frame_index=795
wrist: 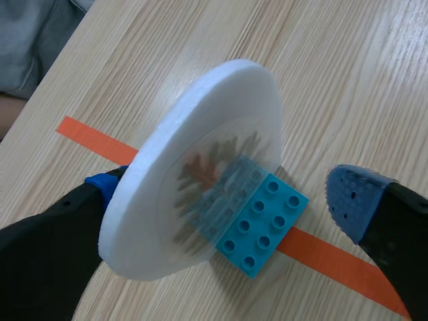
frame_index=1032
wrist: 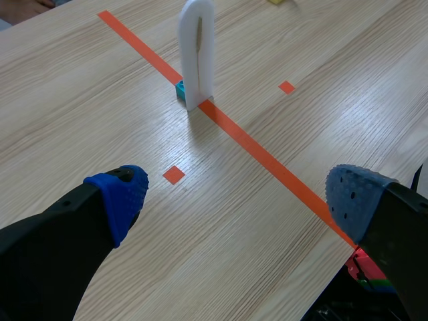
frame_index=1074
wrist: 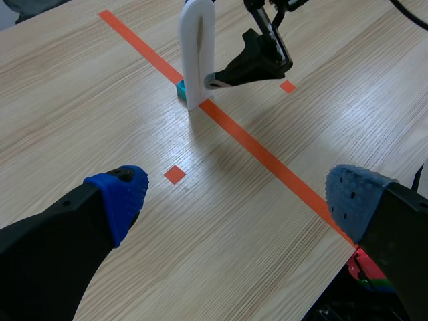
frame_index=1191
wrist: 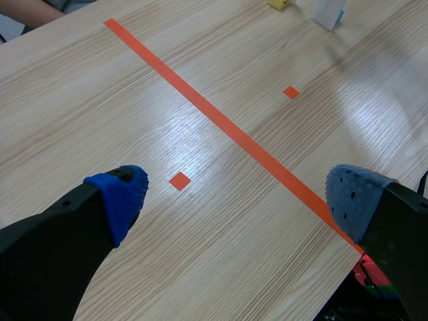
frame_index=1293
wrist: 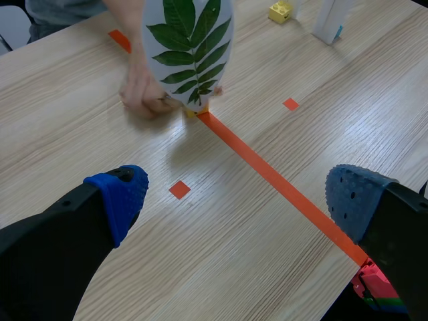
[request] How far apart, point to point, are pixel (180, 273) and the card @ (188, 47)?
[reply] 243 millimetres
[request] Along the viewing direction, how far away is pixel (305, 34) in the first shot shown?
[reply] 230 millimetres
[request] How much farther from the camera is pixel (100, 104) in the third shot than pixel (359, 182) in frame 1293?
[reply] 276 millimetres
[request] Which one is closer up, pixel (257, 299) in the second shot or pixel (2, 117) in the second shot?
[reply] pixel (257, 299) in the second shot
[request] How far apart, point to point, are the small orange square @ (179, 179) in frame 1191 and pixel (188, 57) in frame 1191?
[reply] 215 millimetres
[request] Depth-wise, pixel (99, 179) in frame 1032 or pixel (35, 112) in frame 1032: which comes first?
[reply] pixel (99, 179) in frame 1032
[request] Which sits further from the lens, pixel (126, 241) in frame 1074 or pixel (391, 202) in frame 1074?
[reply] pixel (126, 241) in frame 1074
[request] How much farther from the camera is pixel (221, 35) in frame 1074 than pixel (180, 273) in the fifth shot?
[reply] 148 millimetres
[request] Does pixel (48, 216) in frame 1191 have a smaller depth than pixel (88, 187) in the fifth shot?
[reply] yes
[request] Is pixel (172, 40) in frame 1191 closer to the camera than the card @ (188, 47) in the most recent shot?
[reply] no
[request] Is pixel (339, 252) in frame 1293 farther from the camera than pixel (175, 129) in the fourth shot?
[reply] no
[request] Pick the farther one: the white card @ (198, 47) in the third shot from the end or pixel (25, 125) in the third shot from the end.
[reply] pixel (25, 125) in the third shot from the end
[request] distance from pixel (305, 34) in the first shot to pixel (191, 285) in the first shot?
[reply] 232 millimetres
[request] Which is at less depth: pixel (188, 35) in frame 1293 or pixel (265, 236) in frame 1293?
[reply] pixel (188, 35) in frame 1293
